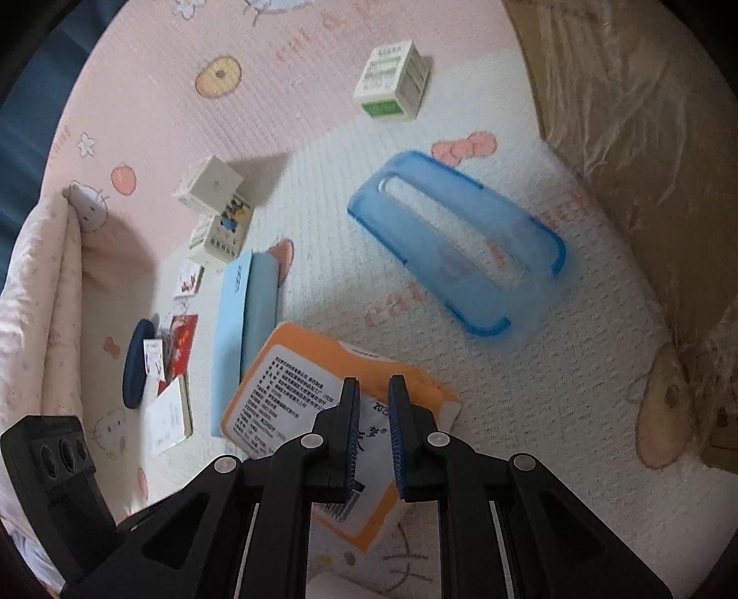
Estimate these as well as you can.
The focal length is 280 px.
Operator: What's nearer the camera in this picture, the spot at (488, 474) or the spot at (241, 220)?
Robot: spot at (488, 474)
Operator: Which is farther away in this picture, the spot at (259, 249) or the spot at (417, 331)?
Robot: spot at (259, 249)
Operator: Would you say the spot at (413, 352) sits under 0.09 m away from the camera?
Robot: nope
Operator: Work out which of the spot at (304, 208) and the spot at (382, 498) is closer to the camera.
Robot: spot at (382, 498)
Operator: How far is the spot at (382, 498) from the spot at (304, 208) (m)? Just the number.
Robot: 0.229
